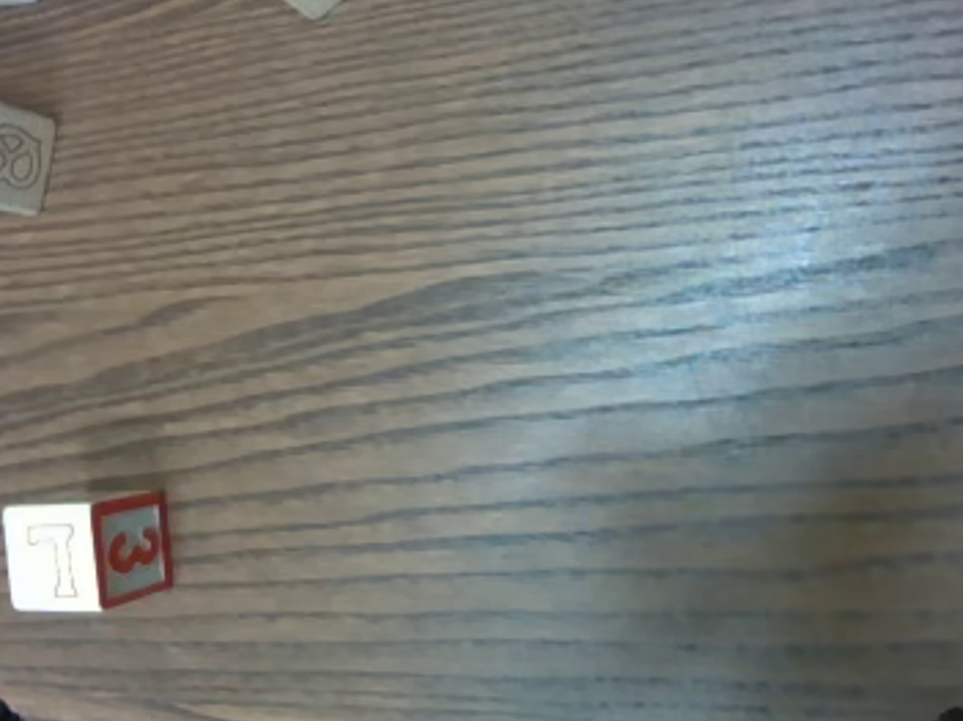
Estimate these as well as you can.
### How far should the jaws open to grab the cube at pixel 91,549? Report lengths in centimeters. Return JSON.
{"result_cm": 3}

